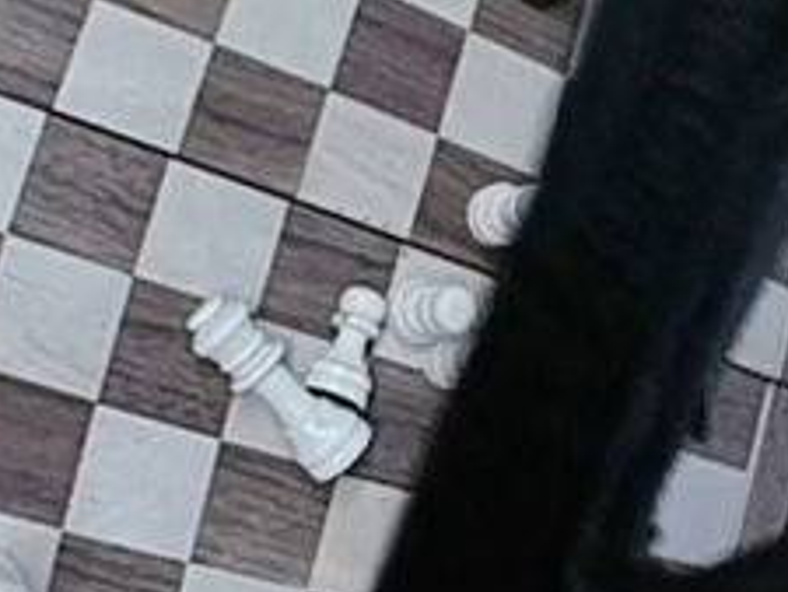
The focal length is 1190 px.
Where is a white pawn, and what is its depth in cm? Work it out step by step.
Location: (323, 436)
Edge pixels: (197, 310), (351, 463)
Apparent size = √((351 − 197)² + (463 − 310)²) = 217 px
Actual size ≈ 4.9 cm
Distance from the camera = focal length × actual size / apparent size = 1190 × 4.9 / 217 = 26.9 cm
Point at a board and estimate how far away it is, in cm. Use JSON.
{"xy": [120, 89], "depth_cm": 25.5}
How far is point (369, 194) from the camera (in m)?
0.29
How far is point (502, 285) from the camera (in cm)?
6.1
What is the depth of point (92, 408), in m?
0.25
